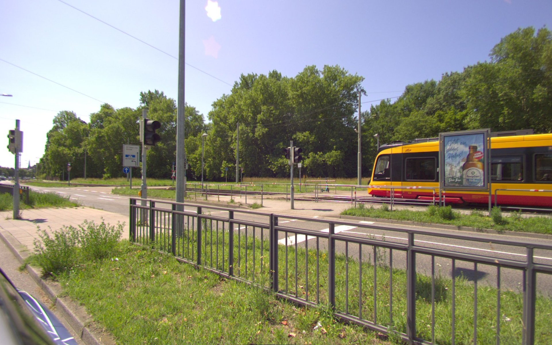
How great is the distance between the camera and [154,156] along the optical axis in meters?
77.3

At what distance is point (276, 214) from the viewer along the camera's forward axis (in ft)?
41.4

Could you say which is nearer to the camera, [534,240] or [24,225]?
[534,240]

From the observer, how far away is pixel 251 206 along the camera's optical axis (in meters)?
15.1

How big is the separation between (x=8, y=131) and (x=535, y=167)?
67.7 feet

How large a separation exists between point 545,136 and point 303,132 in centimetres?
5239

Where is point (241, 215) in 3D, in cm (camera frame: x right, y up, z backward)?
(-126, -179, -1194)

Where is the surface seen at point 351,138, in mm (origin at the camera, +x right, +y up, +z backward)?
(14714, 5849, -52662)

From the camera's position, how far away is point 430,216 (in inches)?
382

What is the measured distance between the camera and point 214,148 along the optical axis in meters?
62.0

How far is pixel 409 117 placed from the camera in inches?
2344

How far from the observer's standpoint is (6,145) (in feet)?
32.9

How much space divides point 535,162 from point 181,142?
48.4 ft

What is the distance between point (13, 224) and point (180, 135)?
22.9ft

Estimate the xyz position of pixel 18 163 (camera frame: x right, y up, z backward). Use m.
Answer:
(-8.75, 0.28, -9.92)

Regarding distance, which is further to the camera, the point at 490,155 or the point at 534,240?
the point at 490,155

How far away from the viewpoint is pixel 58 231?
7.19 meters

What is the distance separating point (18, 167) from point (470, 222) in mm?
14889

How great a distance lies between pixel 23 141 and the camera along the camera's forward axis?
33.7ft

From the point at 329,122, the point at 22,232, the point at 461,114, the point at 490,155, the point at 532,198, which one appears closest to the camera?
the point at 22,232

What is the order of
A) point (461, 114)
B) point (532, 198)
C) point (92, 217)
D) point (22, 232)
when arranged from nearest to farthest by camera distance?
1. point (22, 232)
2. point (92, 217)
3. point (532, 198)
4. point (461, 114)

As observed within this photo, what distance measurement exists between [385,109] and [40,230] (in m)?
73.5
